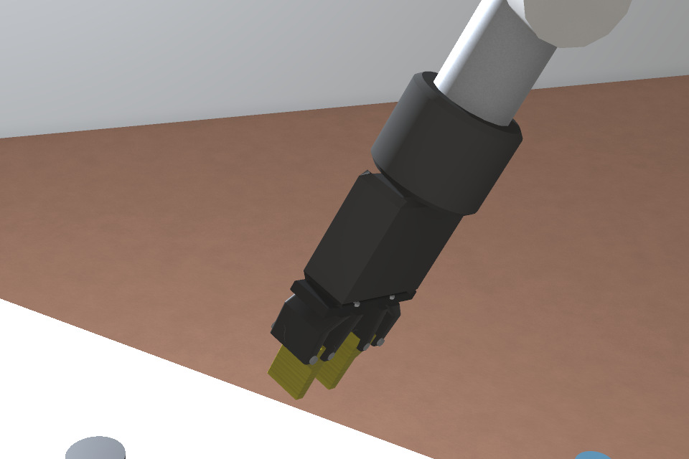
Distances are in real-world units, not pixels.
point-to-point distance pixel (497,83)–pixel (154,153) = 324 cm
which nearer pixel (154,153) or pixel (573,446) = pixel (573,446)
viewer distance to pixel (26,114) = 375 cm
nearer to lens (pixel (567,50) / pixel (497,83)) = pixel (497,83)
3D dist pixel (567,50) to pixel (26,114) = 187 cm
distance from camera to pixel (217,332) = 286 cm
